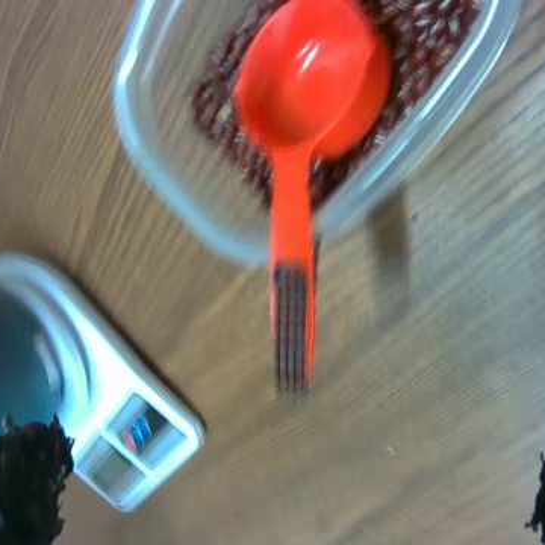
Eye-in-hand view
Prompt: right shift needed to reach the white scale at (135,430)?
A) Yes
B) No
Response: B

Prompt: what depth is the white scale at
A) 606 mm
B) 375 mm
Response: B

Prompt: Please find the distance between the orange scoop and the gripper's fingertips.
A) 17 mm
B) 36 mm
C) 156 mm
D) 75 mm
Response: C

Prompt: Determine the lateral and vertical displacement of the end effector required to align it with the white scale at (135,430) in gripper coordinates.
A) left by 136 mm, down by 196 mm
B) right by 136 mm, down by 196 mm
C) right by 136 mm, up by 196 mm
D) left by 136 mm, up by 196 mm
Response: A

